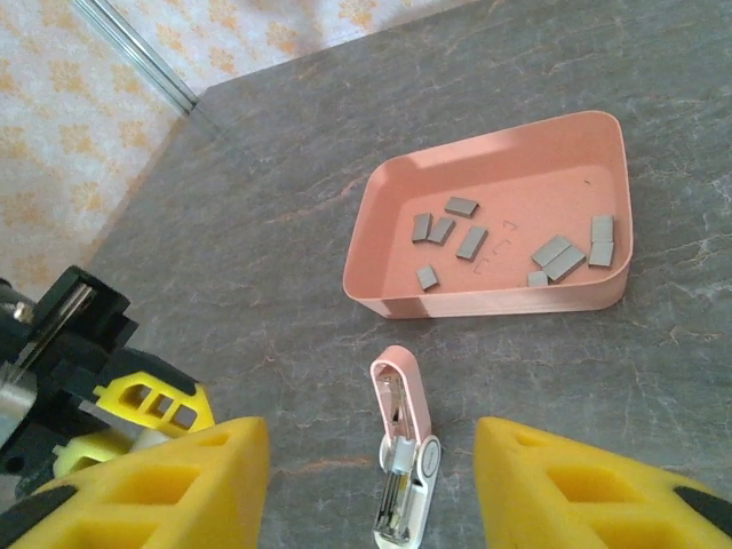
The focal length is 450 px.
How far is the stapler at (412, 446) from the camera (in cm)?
25.8
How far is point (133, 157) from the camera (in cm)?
79.4
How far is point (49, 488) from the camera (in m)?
0.064
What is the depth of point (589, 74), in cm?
36.7
